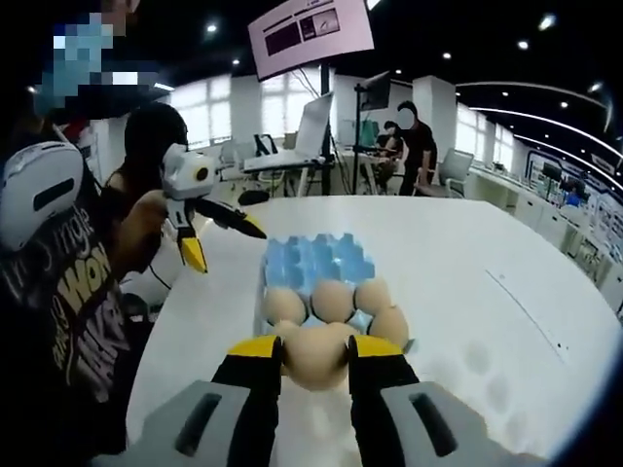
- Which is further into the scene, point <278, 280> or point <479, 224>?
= point <479, 224>
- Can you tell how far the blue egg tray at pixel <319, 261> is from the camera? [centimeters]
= 30.0
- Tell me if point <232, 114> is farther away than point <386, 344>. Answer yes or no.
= Yes
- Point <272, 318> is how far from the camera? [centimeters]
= 18.9
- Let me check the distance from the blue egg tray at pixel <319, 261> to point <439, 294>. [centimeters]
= 19.2
